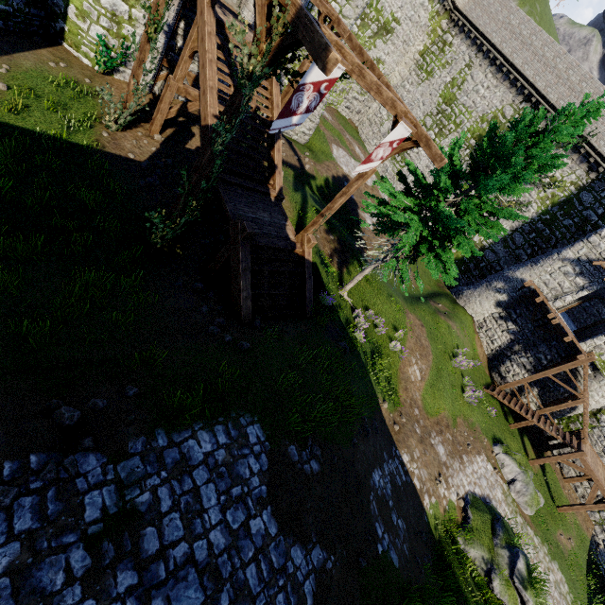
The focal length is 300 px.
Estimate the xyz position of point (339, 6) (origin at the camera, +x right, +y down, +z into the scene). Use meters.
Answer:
(2.19, -17.39, 17.75)

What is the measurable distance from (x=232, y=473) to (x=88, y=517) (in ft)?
7.05

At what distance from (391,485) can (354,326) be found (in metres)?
5.99

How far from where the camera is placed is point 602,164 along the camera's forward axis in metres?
22.4

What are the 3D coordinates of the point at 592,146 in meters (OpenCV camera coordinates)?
(21.75, -11.74, 22.70)

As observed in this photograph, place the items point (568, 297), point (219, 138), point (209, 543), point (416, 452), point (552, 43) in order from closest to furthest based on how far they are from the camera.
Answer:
1. point (209, 543)
2. point (219, 138)
3. point (416, 452)
4. point (568, 297)
5. point (552, 43)

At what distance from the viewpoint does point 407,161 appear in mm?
12766

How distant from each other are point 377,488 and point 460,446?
33.3 ft

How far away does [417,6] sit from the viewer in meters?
27.6

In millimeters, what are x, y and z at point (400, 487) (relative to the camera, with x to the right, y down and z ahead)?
(3477, 6568, 10750)

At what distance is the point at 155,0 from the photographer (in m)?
9.52

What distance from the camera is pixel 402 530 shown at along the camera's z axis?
9227 millimetres

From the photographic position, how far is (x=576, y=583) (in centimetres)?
1703

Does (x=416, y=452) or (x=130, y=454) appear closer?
(x=130, y=454)

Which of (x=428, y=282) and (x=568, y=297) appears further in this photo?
(x=428, y=282)

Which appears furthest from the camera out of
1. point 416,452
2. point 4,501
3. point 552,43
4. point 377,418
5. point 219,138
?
point 552,43

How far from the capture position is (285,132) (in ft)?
73.4

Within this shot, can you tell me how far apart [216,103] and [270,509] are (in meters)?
11.9

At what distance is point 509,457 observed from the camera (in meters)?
18.5

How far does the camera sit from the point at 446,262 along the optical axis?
12.0m

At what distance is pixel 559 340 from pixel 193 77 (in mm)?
29343

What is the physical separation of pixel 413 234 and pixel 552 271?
725 inches

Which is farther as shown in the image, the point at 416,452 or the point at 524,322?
the point at 524,322
